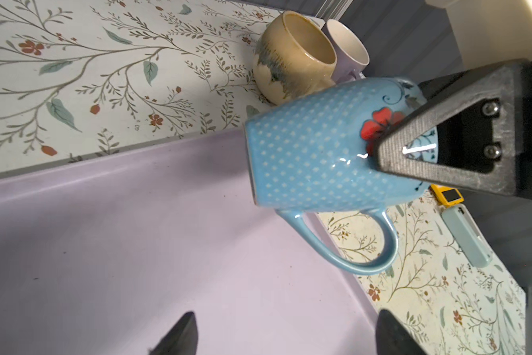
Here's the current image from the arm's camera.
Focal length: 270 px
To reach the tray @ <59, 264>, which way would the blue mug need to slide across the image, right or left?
left
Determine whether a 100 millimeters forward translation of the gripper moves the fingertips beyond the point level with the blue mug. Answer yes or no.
yes
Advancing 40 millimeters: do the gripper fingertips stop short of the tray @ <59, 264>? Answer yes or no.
yes
